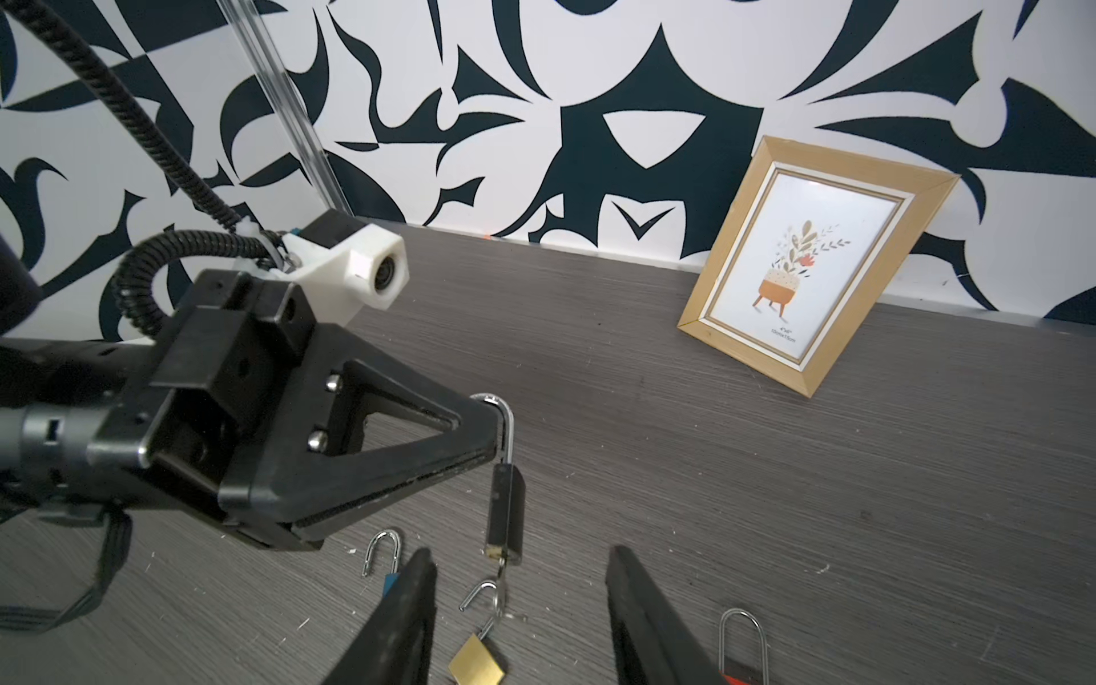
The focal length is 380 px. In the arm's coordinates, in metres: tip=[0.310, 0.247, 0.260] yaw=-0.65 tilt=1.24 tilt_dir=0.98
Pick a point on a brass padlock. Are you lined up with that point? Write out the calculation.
Brass padlock: at (477, 664)
Spot straight below the gripper: (579, 680)
Gap right in the picture ~ -0.072 m
Gap up in the picture ~ 0.009 m
Picture right, in the arm's axes = (cos(yaw), sin(yaw)) = (cos(-0.65), sin(-0.65)) = (0.796, -0.605)
Picture up, in the arm's axes = (-sin(yaw), cos(yaw)) = (0.605, 0.796)
Move = gap right * picture right + gap up * picture up = -0.072 * (0.796, -0.605) + 0.009 * (0.605, 0.796) = (-0.052, 0.051) m
Goal = tip + move = (0.310, 0.247) + (-0.052, 0.051) = (0.258, 0.298) m
Distance to move = sqrt((-0.052)**2 + 0.051**2) = 0.073 m
Lined up (within 0.02 m)? 0.073 >= 0.02, so no
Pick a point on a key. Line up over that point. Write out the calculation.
Key: at (501, 578)
Spot straight below the gripper: (579, 680)
Gap right in the picture ~ -0.057 m
Gap up in the picture ~ 0.061 m
Picture right, in the arm's axes = (cos(yaw), sin(yaw)) = (cos(-0.65), sin(-0.65)) = (0.796, -0.605)
Picture up, in the arm's axes = (-sin(yaw), cos(yaw)) = (0.605, 0.796)
Move = gap right * picture right + gap up * picture up = -0.057 * (0.796, -0.605) + 0.061 * (0.605, 0.796) = (-0.008, 0.083) m
Goal = tip + move = (0.310, 0.247) + (-0.008, 0.083) = (0.302, 0.330) m
Distance to move = sqrt((-0.008)**2 + 0.083**2) = 0.083 m
Already lined up (within 0.02 m)? 0.083 >= 0.02, so no
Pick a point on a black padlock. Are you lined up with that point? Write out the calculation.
Black padlock: at (504, 510)
Spot straight below the gripper: (579, 680)
Gap right in the picture ~ -0.012 m
Gap up in the picture ~ 0.029 m
Picture right, in the arm's axes = (cos(yaw), sin(yaw)) = (cos(-0.65), sin(-0.65)) = (0.796, -0.605)
Picture up, in the arm's axes = (-sin(yaw), cos(yaw)) = (0.605, 0.796)
Move = gap right * picture right + gap up * picture up = -0.012 * (0.796, -0.605) + 0.029 * (0.605, 0.796) = (0.008, 0.030) m
Goal = tip + move = (0.310, 0.247) + (0.008, 0.030) = (0.318, 0.277) m
Distance to move = sqrt(0.008**2 + 0.030**2) = 0.031 m
Lined up (within 0.02 m)? 0.031 >= 0.02, so no
